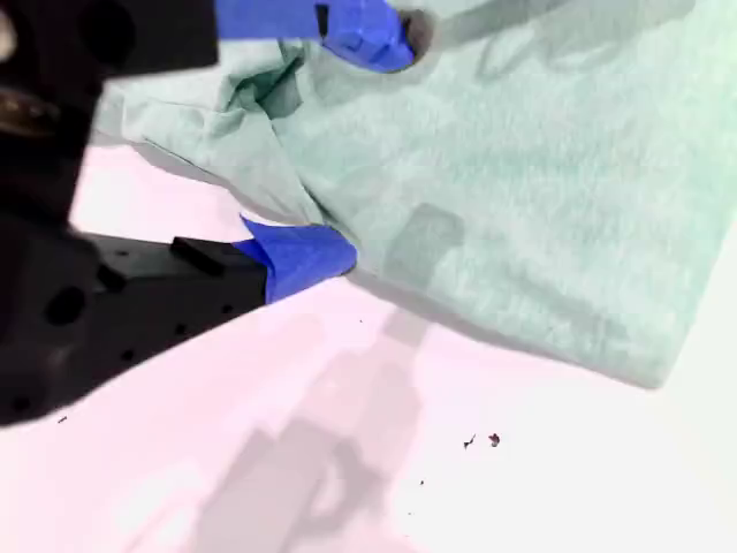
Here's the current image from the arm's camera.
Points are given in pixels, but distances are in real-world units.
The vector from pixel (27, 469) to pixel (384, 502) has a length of 15.0 cm.
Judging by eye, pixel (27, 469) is 19.6 cm from the camera.
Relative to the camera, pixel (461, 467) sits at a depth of 13.6 cm.
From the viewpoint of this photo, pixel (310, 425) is 15.8 cm away.
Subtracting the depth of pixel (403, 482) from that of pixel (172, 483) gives 2.9 cm.
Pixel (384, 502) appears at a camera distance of 14.1 cm.
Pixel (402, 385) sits 15.1 cm from the camera.
